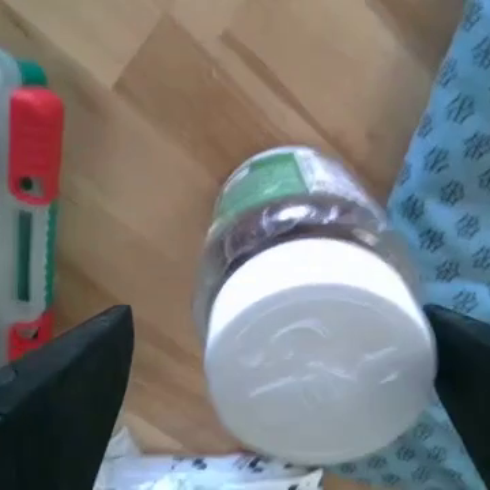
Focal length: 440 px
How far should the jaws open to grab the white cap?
4.8 centimetres
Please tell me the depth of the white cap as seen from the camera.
9.1 centimetres
